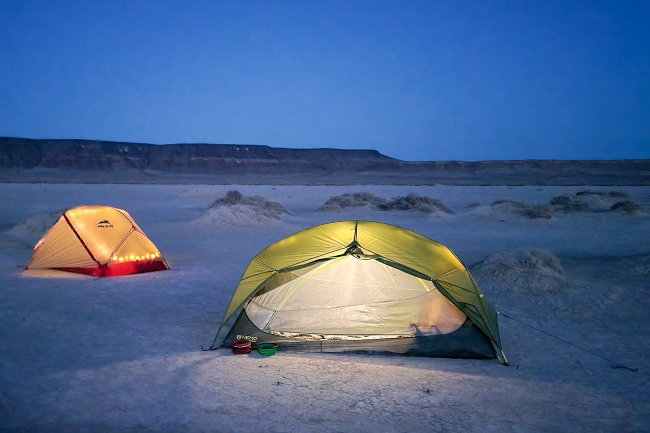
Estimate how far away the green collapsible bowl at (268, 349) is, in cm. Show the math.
Edges: (257, 348), (277, 348)
True size ≈ 23.5 cm
Size in pixels = 277 - 257 = 20 px
Focal length ≈ 540 px
Depth = focal length · true size / size in pixels = 540 · 23.5 / 20 = 634.5 cm
